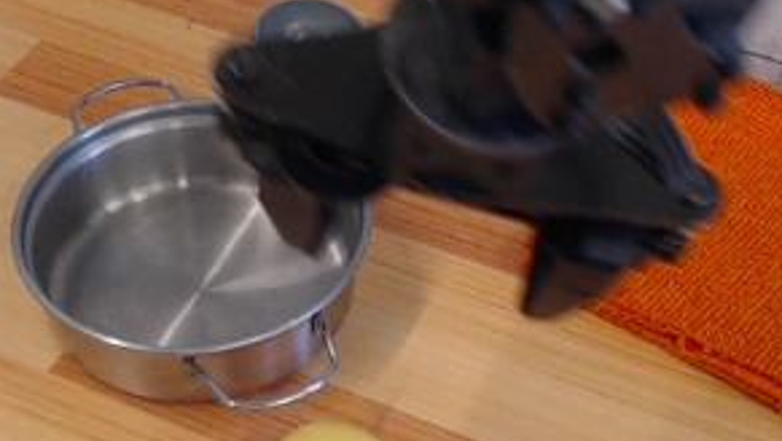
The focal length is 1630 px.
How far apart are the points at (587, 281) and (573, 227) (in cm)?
1.2
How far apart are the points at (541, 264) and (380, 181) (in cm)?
5.1
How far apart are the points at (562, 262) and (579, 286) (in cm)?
1.2
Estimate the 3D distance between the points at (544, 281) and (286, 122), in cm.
7.4
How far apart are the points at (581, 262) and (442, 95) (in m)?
0.072
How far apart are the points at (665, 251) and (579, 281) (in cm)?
1.9
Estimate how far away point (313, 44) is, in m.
0.323
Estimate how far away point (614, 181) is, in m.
0.320
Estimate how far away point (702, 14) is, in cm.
24.8
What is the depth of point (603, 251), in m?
0.331
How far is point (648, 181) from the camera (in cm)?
32.0
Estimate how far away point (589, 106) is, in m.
0.252
